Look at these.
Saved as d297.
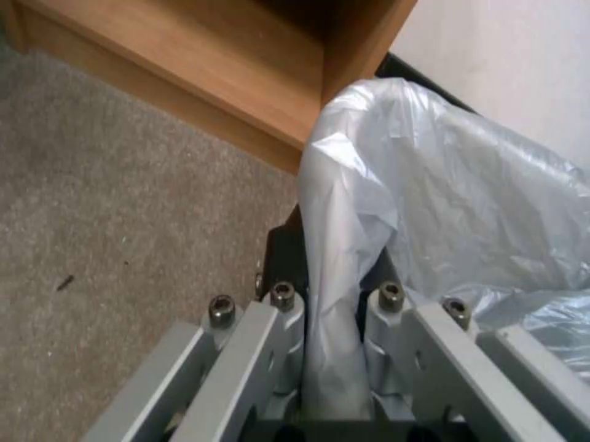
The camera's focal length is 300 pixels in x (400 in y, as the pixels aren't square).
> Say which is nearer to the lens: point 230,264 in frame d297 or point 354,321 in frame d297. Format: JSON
{"estimate": "point 354,321 in frame d297"}
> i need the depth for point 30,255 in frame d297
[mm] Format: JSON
{"estimate_mm": 319}
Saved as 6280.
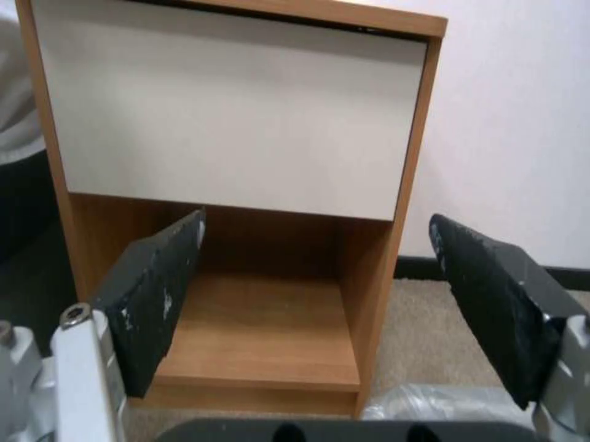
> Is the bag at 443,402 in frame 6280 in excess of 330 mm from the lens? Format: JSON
{"estimate": true}
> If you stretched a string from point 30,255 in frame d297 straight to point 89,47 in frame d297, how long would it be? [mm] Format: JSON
{"estimate_mm": 200}
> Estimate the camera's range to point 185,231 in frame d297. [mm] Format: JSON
{"estimate_mm": 398}
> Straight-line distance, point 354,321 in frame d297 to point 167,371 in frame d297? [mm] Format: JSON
{"estimate_mm": 60}
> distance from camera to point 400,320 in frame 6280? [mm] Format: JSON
{"estimate_mm": 678}
